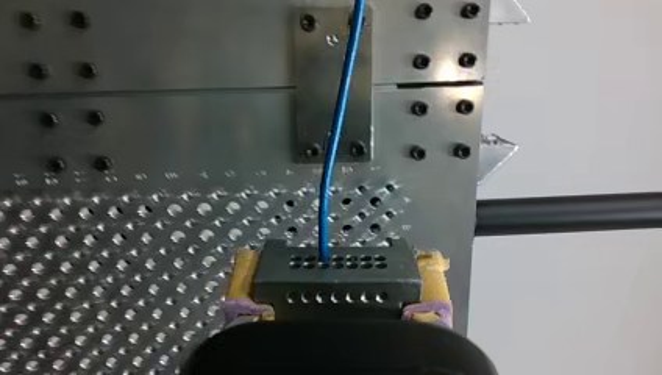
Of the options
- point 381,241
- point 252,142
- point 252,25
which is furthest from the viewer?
point 381,241

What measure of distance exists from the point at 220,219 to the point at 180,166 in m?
0.046

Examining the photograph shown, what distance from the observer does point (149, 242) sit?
33.4 cm

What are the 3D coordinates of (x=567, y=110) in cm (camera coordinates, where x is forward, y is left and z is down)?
(35.2, -17.5, -6.7)

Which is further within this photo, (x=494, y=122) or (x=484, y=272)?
(x=484, y=272)

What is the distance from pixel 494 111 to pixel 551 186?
79 mm

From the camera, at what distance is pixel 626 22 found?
0.333 m

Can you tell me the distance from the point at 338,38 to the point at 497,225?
190 mm

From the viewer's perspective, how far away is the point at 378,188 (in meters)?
0.328

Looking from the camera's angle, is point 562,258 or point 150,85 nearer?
point 150,85

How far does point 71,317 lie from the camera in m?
0.348

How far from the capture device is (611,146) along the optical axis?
0.362 m

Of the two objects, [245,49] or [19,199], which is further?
[19,199]

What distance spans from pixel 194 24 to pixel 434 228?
0.210 meters

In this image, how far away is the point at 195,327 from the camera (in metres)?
0.353

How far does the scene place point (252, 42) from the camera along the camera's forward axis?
0.298m

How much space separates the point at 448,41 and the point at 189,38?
0.164m

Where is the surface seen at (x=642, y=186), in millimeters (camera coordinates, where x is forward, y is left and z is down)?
(375, -246, -11)

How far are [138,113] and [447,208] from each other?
0.718 feet

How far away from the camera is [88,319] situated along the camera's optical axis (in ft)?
1.143

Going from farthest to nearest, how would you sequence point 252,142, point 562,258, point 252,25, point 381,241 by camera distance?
point 562,258 > point 381,241 > point 252,142 > point 252,25

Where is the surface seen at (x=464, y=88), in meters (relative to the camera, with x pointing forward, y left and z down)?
(0.310, -0.086, -0.074)

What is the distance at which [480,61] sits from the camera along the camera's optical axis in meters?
0.307
